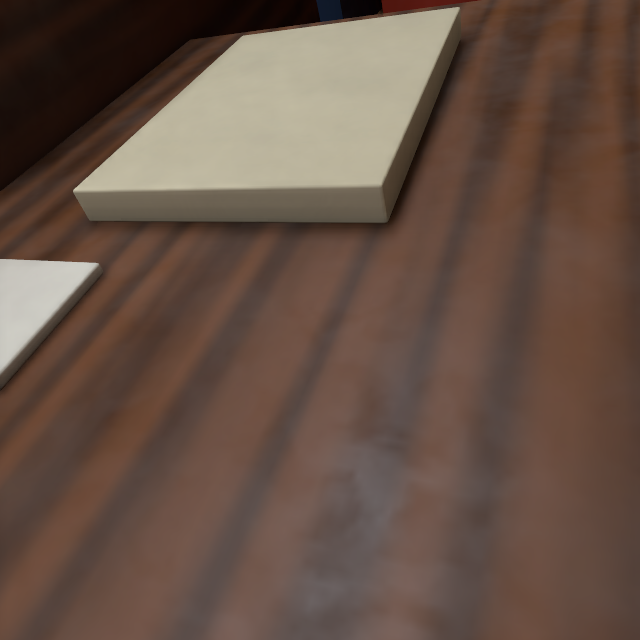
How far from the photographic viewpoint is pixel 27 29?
466mm

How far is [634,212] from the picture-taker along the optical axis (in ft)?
0.878

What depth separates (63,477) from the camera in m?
0.224

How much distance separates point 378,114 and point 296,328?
167mm

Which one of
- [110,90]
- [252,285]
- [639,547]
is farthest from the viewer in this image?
[110,90]

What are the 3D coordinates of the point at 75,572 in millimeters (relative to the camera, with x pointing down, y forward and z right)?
(87, 192, -85)

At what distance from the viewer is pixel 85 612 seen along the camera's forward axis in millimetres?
181

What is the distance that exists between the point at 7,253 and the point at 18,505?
214 millimetres

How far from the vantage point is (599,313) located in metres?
0.227

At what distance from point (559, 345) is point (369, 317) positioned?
8.0 centimetres

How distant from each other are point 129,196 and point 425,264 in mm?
195

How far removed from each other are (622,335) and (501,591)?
0.369 ft

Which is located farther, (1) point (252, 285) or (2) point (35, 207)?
(2) point (35, 207)

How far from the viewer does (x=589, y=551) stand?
16.2 centimetres

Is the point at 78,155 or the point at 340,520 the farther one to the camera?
the point at 78,155

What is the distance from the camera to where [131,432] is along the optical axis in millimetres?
234

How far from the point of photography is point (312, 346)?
0.248m

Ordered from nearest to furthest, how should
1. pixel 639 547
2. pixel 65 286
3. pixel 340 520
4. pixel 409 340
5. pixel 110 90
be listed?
pixel 639 547, pixel 340 520, pixel 409 340, pixel 65 286, pixel 110 90

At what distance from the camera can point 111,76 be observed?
0.558 m

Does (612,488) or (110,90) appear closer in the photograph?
(612,488)

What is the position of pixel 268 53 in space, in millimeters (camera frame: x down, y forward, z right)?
(-233, 486, -45)

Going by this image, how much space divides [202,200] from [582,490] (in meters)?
0.253

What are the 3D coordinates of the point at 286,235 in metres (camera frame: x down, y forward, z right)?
(-0.048, 0.317, -0.019)
